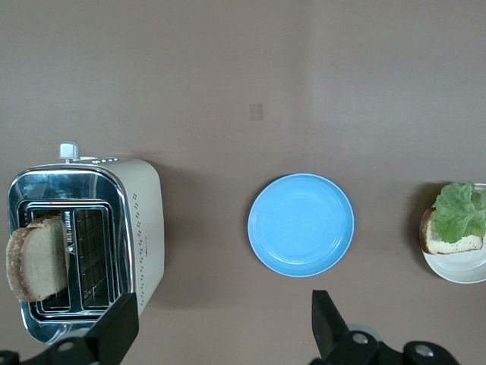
Query: As the wrist camera sees it, which direction, right or left, brings the gripper toward contact with the slice near (36, 252)? Return JSON.
Result: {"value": "left"}
Query: If this photo were printed across a two-page spread, which page would the toaster near (107, 199) be on, left or right? Return JSON.
Result: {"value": "left"}
